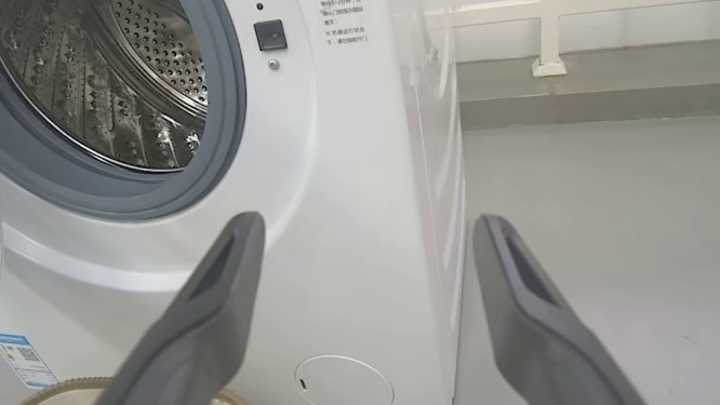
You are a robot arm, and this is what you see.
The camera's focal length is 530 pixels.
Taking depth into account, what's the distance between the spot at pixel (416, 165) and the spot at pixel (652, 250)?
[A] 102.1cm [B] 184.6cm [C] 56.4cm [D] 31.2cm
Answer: C
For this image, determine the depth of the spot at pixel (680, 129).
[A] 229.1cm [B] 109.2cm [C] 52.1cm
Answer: B
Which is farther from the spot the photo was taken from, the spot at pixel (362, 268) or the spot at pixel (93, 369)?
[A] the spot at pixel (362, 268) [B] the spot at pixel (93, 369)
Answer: B
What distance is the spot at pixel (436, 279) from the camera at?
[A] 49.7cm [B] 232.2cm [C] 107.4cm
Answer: A
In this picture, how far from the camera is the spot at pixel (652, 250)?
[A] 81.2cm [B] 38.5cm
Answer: A
